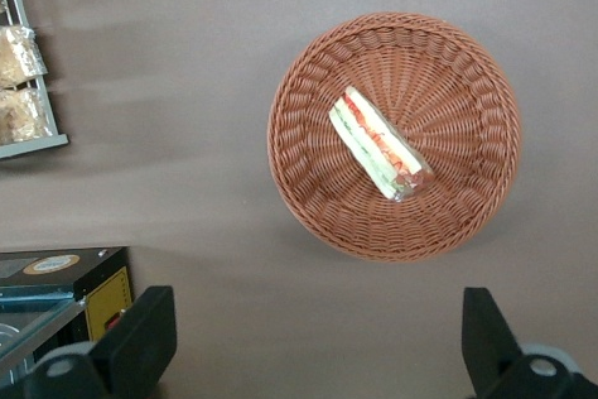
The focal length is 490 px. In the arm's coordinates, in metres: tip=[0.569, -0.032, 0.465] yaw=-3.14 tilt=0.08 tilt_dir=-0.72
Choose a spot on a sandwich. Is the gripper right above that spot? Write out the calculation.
Sandwich: at (379, 144)
Spot straight below the gripper: (367, 147)
Error right in the picture ~ 0.013 m
Error up in the picture ~ 0.005 m
Picture right, in the arm's axes = (cos(yaw), sin(yaw)) = (cos(-3.14), sin(-3.14)) = (-1.000, -0.002)
Picture up, in the arm's axes = (-sin(yaw), cos(yaw)) = (0.002, -1.000)
Move = error right * picture right + error up * picture up = 0.013 * (-1.000, -0.002) + 0.005 * (0.002, -1.000) = (-0.013, -0.005) m
New position = tip + move = (0.569, -0.032) + (-0.013, -0.005) = (0.556, -0.037) m
Length of the move = sqrt((-0.013)**2 + (-0.005)**2) = 0.014 m
Lined up (within 0.02 m)? 0.014 < 0.02, so yes
